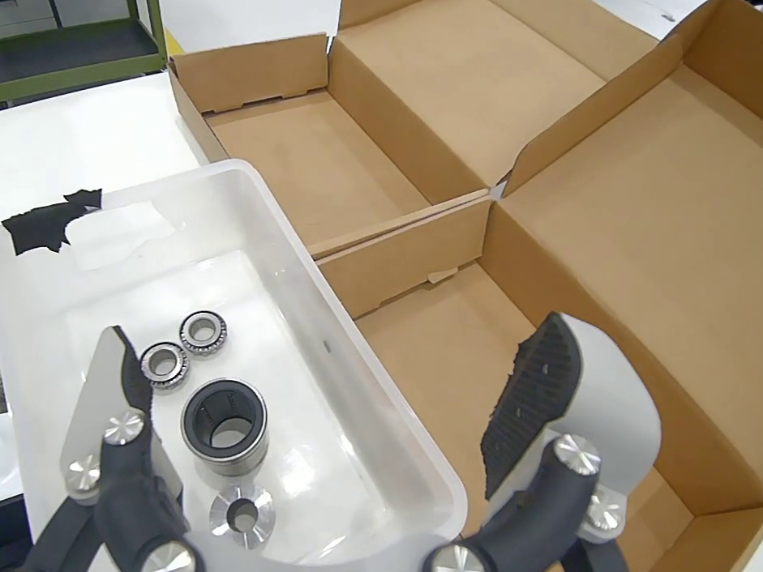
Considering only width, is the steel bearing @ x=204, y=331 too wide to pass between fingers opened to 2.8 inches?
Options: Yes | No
No

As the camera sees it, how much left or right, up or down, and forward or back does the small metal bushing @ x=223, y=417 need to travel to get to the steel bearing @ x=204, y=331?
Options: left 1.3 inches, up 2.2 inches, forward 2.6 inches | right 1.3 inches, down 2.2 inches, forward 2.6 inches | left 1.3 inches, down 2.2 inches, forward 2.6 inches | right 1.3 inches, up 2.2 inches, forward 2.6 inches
left 1.3 inches, up 2.2 inches, forward 2.6 inches

